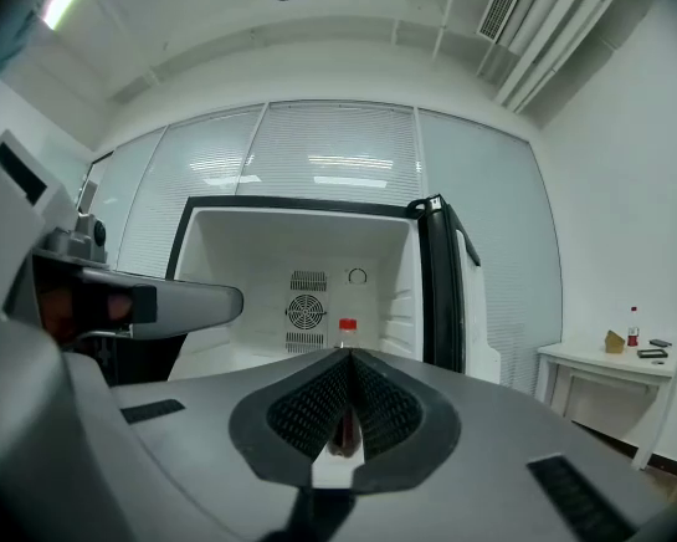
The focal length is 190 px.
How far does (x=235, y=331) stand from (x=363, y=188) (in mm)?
847

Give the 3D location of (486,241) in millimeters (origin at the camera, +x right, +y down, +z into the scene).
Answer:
(790, -147, 824)

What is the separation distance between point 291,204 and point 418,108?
131.8 cm

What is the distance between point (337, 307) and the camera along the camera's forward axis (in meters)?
0.452

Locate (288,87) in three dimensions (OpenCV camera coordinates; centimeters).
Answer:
(-39.1, -133.4, 100.0)

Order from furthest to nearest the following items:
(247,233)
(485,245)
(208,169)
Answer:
(208,169) → (485,245) → (247,233)

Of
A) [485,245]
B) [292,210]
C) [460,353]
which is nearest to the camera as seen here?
[460,353]

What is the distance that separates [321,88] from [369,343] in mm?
1564

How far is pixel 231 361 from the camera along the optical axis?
1.349 feet

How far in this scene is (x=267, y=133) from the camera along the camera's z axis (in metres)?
0.979

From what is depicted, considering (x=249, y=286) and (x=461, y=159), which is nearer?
(x=249, y=286)

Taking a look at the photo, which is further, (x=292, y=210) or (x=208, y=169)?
(x=208, y=169)

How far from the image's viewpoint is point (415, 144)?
0.911m

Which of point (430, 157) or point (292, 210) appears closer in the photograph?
point (292, 210)

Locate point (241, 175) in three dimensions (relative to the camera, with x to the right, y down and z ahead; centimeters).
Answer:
(-57.8, -54.9, 96.0)

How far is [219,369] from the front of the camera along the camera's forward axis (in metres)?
0.364

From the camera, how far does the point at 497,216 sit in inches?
33.10

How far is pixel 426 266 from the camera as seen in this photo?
0.831 ft

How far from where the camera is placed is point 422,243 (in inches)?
10.27

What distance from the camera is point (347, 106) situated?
0.963 m

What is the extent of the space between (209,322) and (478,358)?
1.816 feet

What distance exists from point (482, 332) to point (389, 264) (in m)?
0.343

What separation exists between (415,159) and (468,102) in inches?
32.26
